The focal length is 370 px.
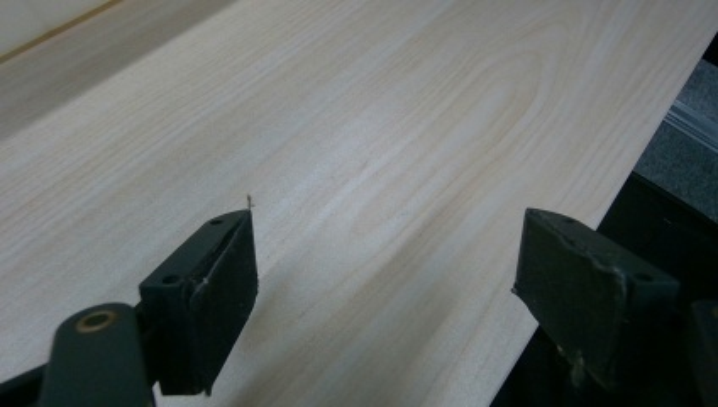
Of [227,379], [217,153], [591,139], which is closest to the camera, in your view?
[227,379]

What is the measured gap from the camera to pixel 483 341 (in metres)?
0.114

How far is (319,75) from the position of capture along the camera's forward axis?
0.151 metres

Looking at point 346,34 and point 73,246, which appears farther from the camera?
point 346,34

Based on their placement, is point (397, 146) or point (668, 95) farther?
point (668, 95)

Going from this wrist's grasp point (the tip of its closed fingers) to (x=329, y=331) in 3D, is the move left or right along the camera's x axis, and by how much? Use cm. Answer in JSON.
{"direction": "left", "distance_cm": 1.9}

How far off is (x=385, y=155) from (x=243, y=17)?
90mm

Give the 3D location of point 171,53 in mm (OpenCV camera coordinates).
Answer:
(-75, -61, 148)

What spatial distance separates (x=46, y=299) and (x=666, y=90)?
0.853 feet

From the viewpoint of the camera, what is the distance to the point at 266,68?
0.491 feet

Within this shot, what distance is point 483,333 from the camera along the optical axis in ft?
0.377

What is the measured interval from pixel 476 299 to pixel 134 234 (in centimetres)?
11.2

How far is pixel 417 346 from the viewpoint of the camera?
0.364 feet

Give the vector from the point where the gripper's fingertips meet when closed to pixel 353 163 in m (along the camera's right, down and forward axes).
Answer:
(-0.012, -0.021, 0.023)

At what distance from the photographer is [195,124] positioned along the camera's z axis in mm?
135

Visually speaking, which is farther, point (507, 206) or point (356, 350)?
point (507, 206)

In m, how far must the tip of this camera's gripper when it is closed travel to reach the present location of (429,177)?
0.033

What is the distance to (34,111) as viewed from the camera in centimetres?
13.1

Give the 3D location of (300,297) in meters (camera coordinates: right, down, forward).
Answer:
(-0.017, 0.029, 0.113)

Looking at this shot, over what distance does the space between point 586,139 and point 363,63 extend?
0.328 feet

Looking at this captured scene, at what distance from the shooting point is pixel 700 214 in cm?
35.8

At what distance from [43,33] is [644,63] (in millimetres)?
264

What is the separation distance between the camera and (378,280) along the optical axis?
118 millimetres

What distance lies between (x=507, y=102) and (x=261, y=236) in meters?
0.116

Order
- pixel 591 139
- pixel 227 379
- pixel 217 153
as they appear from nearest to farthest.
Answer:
1. pixel 227 379
2. pixel 217 153
3. pixel 591 139

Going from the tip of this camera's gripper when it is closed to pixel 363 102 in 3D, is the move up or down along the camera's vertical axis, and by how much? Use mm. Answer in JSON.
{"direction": "up", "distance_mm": 47}

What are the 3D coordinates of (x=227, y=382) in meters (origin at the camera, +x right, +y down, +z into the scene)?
(-0.036, 0.050, 0.101)
